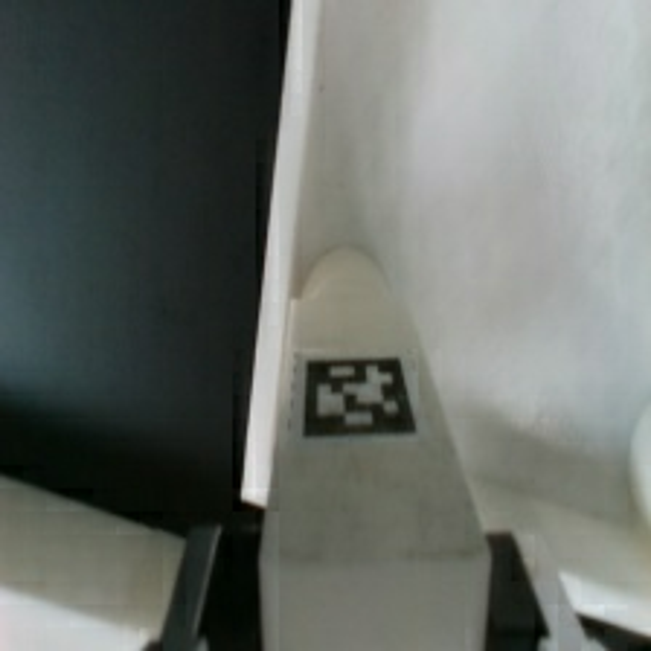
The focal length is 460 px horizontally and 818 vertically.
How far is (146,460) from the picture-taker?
0.161m

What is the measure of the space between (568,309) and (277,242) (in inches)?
3.75

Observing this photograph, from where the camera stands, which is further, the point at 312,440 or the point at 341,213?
the point at 341,213

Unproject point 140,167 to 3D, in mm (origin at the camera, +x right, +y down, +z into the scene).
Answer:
(-59, -27, 143)

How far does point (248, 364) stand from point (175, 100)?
5.2cm

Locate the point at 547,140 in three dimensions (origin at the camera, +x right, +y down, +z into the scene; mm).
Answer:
(65, -30, 138)

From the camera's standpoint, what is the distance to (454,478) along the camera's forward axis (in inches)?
2.70

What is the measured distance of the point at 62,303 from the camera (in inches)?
5.93

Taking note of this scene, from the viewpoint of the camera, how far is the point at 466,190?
0.462 feet

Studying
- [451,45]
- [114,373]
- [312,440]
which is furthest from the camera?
[114,373]

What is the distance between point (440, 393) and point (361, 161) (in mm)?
51

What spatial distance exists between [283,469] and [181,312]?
0.092 meters

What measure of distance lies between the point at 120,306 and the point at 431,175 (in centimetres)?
10.3

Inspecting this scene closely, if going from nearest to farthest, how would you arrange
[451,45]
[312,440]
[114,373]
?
[312,440] → [451,45] → [114,373]

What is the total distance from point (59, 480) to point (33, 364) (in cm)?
2.5

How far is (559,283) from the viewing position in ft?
0.480

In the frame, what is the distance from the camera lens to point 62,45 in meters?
0.136

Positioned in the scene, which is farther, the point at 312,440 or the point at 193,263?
the point at 193,263

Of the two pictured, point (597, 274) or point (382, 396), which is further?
point (597, 274)

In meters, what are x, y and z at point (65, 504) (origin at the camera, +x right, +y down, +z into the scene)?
(-0.091, 0.036, 0.159)

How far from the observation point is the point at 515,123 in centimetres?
13.7

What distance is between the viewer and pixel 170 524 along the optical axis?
6.53 inches

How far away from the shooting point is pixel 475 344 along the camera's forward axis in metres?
0.150
